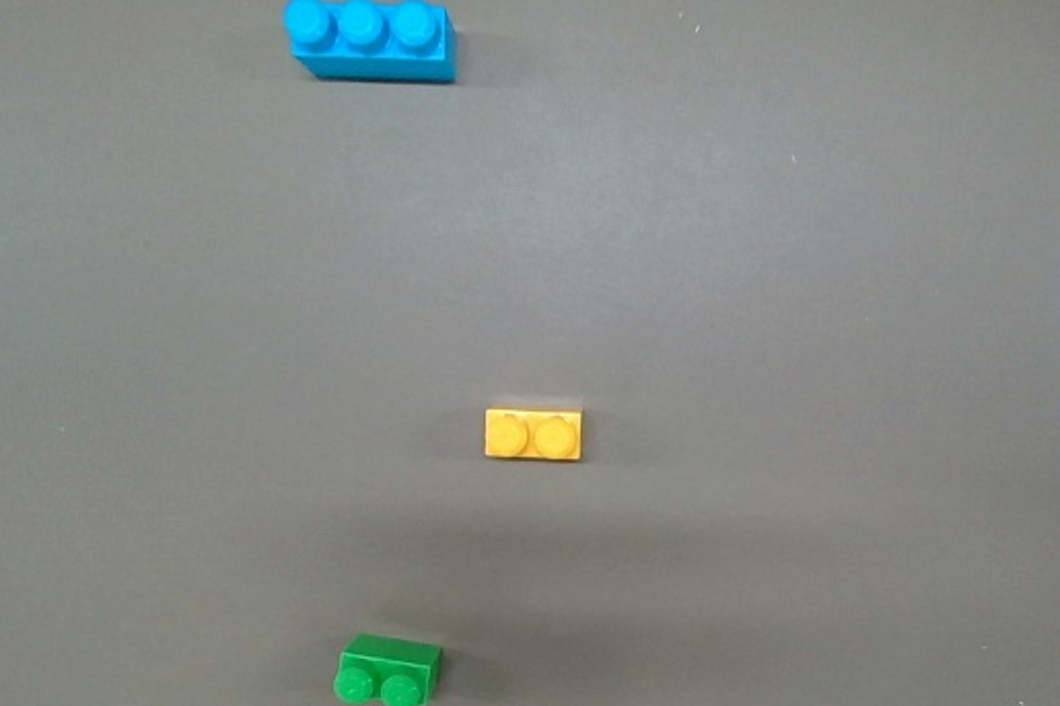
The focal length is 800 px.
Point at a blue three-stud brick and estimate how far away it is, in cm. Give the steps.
Position in the image: (363, 38)
Endpoints: (290, 35), (456, 42)
Size in the image = √((456 − 290)² + (42 − 35)²) = 166 px
Real size ≈ 9.5 cm
Distance from the camera = focal length × real size / size in the image = 800 × 9.5 / 166 = 45.8 cm
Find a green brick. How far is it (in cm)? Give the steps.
Position in the image: (392, 669)
Endpoints: (339, 664), (434, 681)
Size in the image = √((434 − 339)² + (681 − 664)²) = 97 px
Real size ≈ 6.4 cm
Distance from the camera = focal length × real size / size in the image = 800 × 6.4 / 97 = 52.8 cm
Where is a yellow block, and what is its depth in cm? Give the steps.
Position in the image: (519, 433)
Endpoints: (484, 432), (579, 435)
Size in the image = √((579 − 484)² + (435 − 432)²) = 95 px
Real size ≈ 6.2 cm
Distance from the camera = focal length × real size / size in the image = 800 × 6.2 / 95 = 52.2 cm
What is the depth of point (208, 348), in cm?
54.3
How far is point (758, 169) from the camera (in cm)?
52.3
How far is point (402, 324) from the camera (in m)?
0.541
